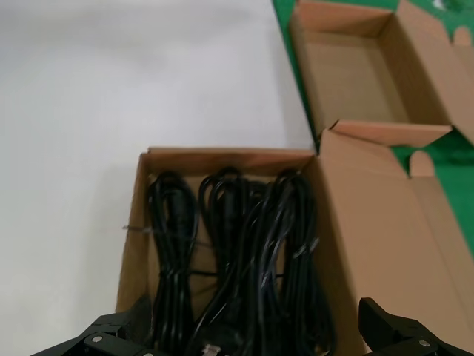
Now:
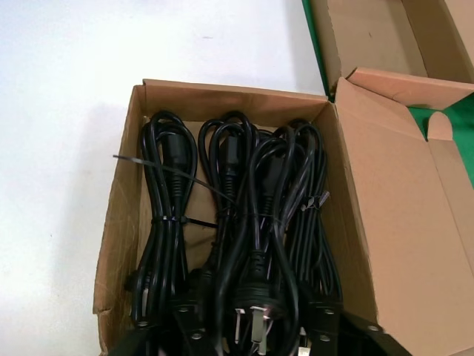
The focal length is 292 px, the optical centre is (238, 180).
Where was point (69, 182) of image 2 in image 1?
[85, 241]
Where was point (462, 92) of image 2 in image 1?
[438, 133]
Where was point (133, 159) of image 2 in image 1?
[142, 219]
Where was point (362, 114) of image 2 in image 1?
[346, 161]
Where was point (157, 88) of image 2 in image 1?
[160, 154]
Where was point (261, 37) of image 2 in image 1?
[252, 92]
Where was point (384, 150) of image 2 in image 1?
[369, 193]
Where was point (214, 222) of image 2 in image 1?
[215, 271]
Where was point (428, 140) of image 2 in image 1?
[411, 178]
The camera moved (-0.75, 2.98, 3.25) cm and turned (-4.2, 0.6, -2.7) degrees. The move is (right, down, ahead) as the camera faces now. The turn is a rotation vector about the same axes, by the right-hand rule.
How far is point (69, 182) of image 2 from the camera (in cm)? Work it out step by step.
Match in image 1: (85, 241)
Lens distortion: small
Corrected for the turn = (85, 241) rotated by (4.2, -0.6, 2.7) degrees = (81, 212)
Parallax in y = 212 - 182 = 30 px
Pixels from centre = 212 - 180 = 32 px
Depth = (focal length · move down - pixels from centre · move ahead) / parallax = (292 · 2.98 - 32 · 3.25) / 30 = (870.16 - 104) / 30 = 766.16 / 30 = 25.5 cm
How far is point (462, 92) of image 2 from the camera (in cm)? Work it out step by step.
Match in image 1: (438, 133)
Lens distortion: small
Corrected for the turn = (438, 133) rotated by (4.2, -0.6, 2.7) degrees = (439, 121)
Parallax in y = 121 - 92 = 29 px
Pixels from centre = 121 - 180 = -59 px
Depth = (focal length · move down - pixels from centre · move ahead) / parallax = (292 · 2.98 - (-59) · 3.25) / 29 = (870.16 - (-191.75)) / 29 = 1061.91 / 29 = 36.6 cm
